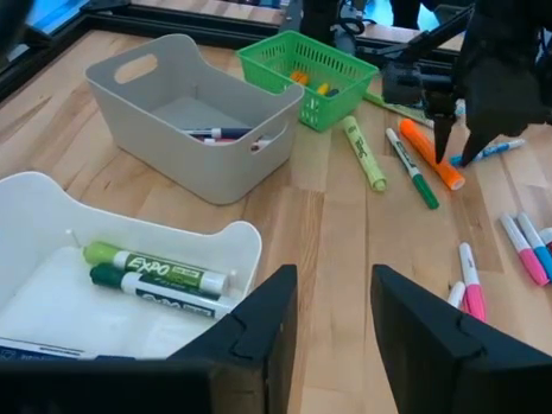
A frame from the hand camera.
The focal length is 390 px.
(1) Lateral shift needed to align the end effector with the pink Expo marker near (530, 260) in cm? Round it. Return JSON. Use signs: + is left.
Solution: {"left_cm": -20}
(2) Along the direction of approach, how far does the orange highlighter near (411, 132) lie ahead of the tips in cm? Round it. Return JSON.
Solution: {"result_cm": 39}
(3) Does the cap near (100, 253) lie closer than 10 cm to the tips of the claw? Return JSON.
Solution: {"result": false}
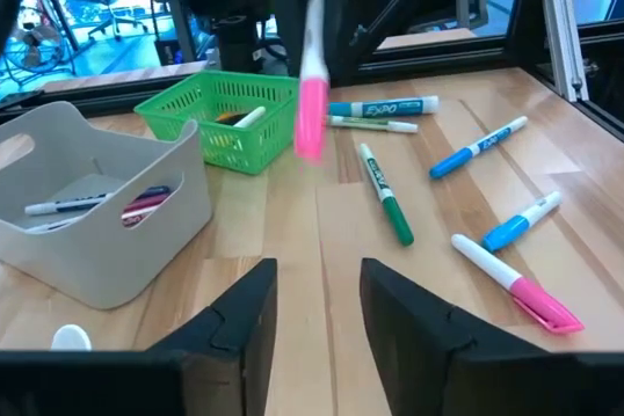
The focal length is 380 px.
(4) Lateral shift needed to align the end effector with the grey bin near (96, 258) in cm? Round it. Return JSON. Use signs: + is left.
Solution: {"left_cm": 12}
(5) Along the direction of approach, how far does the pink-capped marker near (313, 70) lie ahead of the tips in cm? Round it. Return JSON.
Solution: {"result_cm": 7}
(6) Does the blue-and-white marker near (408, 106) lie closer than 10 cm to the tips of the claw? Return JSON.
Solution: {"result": false}
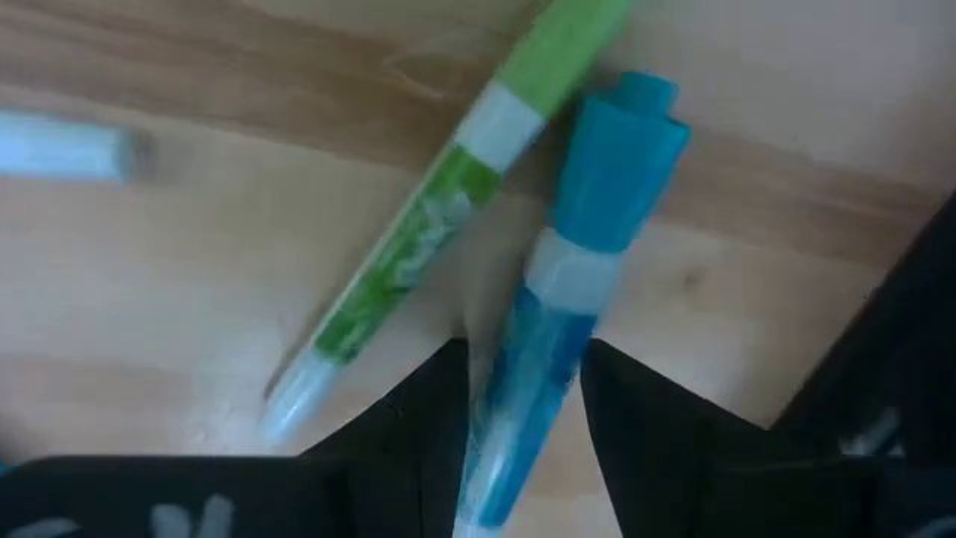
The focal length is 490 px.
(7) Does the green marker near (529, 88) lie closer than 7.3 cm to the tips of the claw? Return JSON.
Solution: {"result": true}
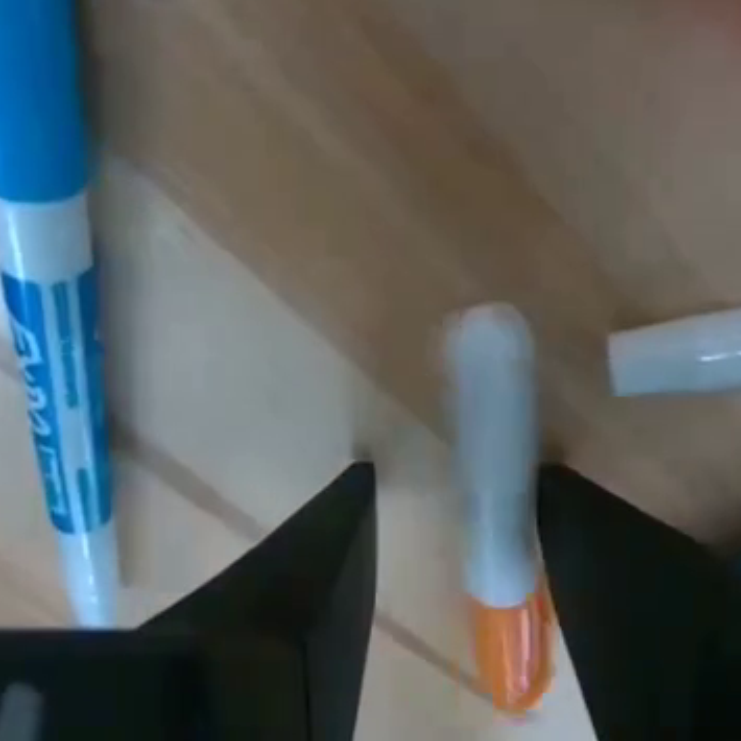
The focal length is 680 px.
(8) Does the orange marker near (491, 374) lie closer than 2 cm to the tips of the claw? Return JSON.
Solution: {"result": false}
